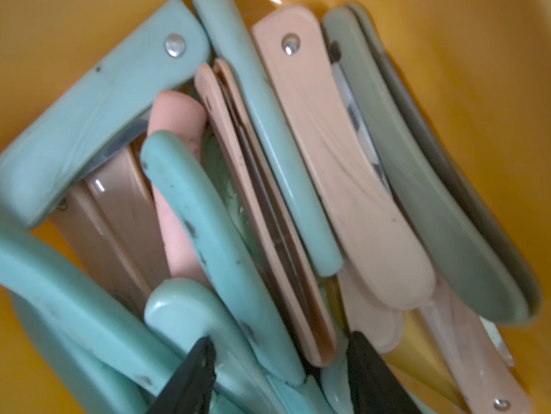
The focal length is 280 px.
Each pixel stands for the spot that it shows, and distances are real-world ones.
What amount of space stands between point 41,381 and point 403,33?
0.149 metres

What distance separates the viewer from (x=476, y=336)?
0.344 ft

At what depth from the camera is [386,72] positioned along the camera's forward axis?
0.259 feet

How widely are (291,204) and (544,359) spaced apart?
93 mm

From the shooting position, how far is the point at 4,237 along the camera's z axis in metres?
0.075

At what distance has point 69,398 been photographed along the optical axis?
0.101 metres

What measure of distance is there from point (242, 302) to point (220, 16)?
8.2 cm

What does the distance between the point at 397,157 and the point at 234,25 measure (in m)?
0.062

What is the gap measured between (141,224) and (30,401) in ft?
0.197

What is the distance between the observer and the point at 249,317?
3.51 inches

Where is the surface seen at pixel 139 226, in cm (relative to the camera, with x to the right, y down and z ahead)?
(-5.2, 0.7, 10.8)

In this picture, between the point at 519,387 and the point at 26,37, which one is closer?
the point at 26,37

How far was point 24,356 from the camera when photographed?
0.094m

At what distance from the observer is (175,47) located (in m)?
0.087

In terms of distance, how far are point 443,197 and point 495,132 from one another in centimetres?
2.2

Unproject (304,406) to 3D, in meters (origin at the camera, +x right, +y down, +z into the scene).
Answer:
(0.010, 0.064, 0.099)

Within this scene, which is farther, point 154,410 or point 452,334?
point 452,334

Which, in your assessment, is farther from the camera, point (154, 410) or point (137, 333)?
point (137, 333)

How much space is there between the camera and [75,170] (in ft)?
0.308

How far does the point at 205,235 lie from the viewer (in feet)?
0.272

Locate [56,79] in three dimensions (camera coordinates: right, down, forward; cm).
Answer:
(-7.2, -3.9, 9.0)
